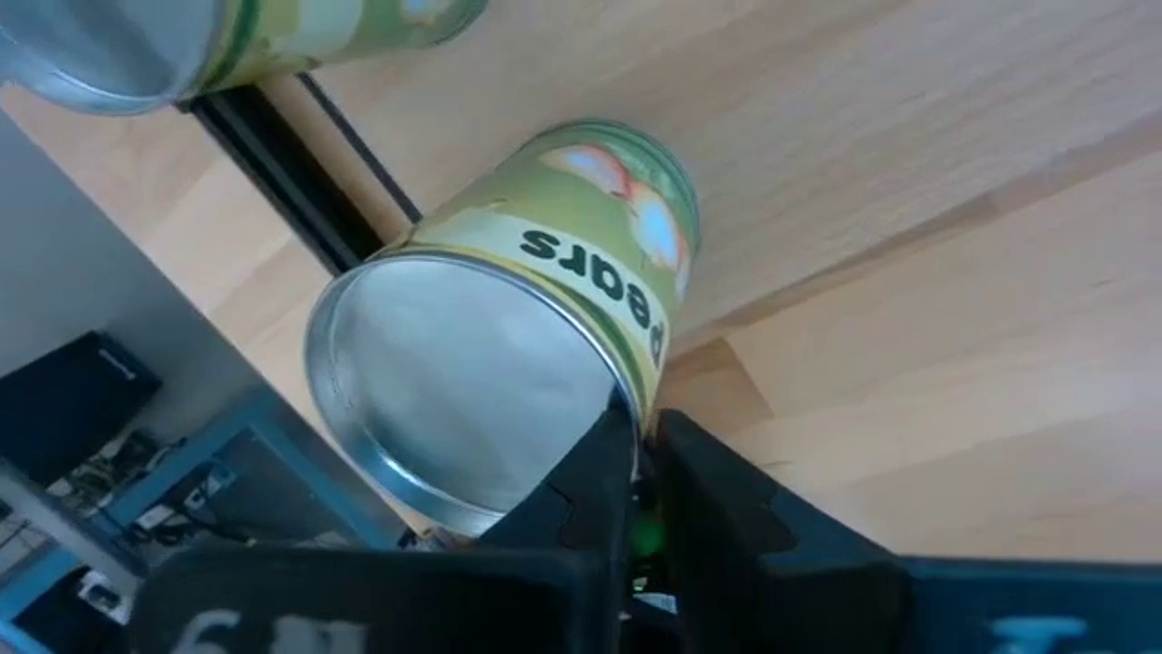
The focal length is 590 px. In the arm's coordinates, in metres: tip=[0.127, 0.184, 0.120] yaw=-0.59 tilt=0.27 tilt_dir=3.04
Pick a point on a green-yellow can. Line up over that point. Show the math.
Green-yellow can: pixel (527, 346)
Spot straight below the gripper: (687, 262)
Offset right in the image ≈ -0.024 m
Offset up in the image ≈ 0.012 m (measured parallel to the ground, though from here the point appears below the landing spot)
Image right, in the arm's axes = (cos(yaw), sin(yaw)) = (cos(-0.59), sin(-0.59)) = (0.831, -0.556)
Image up, in the arm's axes = (-sin(yaw), cos(yaw)) = (0.556, 0.831)
Move = offset right × image right + offset up × image up = -0.024 × (0.831, -0.556) + 0.012 × (0.556, 0.831) = (-0.013, 0.023) m
Target = tip + move = (0.127, 0.184) + (-0.013, 0.023) = (0.114, 0.207) m
Distance to move = √((-0.013)² + 0.023²) = 0.026 m
Lined up before moving (within 0.02 m)? 0.026 ≥ 0.02, so no
